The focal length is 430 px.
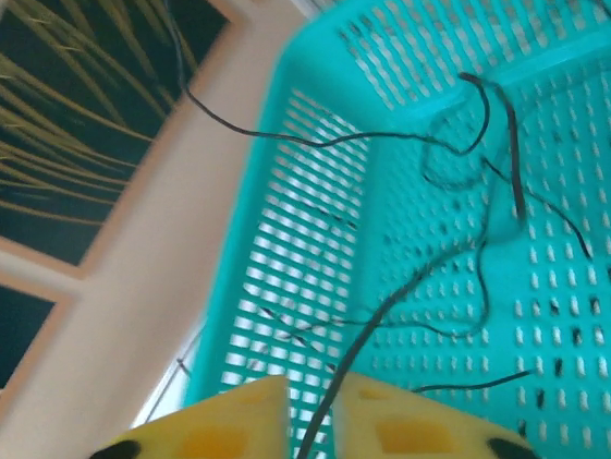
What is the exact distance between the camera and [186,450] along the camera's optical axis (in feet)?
0.217

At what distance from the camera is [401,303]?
0.283 m

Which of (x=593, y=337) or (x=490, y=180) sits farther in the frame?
(x=490, y=180)

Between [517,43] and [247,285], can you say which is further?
[517,43]

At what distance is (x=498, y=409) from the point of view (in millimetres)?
218

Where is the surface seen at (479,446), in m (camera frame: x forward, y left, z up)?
(0.061, -0.025, -0.031)

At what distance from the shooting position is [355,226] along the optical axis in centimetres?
32.1

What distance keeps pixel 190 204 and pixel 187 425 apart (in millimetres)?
435

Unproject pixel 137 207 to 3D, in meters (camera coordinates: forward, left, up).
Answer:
(0.459, 0.180, 0.023)

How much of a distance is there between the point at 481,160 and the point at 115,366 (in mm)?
438

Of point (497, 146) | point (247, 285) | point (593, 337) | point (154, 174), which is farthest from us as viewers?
point (154, 174)

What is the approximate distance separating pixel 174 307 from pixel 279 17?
0.352 meters

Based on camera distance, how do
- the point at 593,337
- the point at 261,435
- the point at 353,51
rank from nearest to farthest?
the point at 261,435
the point at 593,337
the point at 353,51

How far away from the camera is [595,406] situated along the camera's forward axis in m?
0.192

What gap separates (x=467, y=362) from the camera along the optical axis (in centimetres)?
23.8

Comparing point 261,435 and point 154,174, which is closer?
point 261,435

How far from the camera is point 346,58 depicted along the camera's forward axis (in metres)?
0.333

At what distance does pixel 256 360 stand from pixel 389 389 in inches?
7.18

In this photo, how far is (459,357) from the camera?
0.243m

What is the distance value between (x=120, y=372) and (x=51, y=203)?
0.680 ft

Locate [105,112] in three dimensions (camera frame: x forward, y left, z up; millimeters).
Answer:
(420, 197, 114)

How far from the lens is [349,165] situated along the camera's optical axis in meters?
0.338

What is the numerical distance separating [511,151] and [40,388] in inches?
19.81
